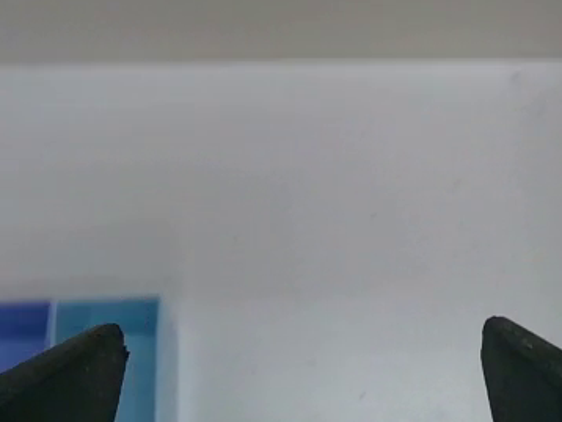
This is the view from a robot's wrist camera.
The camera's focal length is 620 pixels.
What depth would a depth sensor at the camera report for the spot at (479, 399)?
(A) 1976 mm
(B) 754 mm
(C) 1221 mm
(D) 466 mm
D
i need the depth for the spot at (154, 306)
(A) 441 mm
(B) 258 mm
A
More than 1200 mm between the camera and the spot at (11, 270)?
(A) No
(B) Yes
A
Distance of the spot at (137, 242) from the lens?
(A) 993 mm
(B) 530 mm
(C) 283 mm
B
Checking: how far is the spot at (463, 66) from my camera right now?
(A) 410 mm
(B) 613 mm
B
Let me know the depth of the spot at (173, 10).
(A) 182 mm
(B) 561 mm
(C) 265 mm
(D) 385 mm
B
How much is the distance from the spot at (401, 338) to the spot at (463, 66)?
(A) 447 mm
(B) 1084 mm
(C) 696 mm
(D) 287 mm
D
